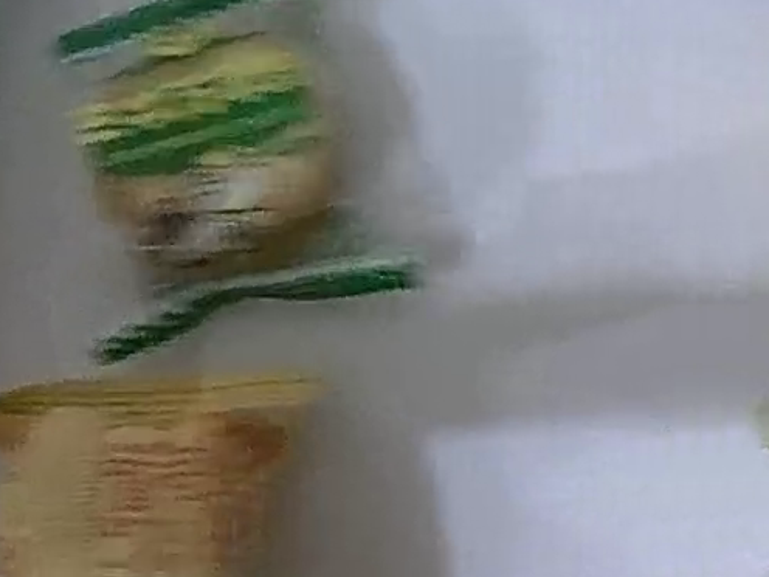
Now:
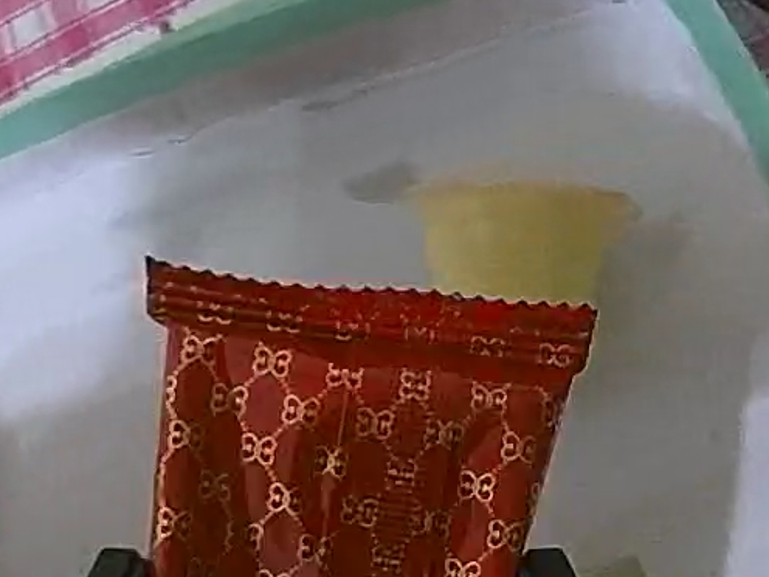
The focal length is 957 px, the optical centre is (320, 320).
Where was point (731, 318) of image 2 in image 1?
out of view
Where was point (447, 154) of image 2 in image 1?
out of view
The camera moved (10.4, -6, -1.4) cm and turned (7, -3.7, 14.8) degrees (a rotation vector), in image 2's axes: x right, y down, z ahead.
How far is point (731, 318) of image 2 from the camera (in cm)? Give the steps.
In image 1: out of view, so can't triangulate
Estimated depth ≈ 19.1 cm
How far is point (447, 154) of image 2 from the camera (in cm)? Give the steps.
In image 1: out of view, so can't triangulate
Estimated depth ≈ 22.3 cm
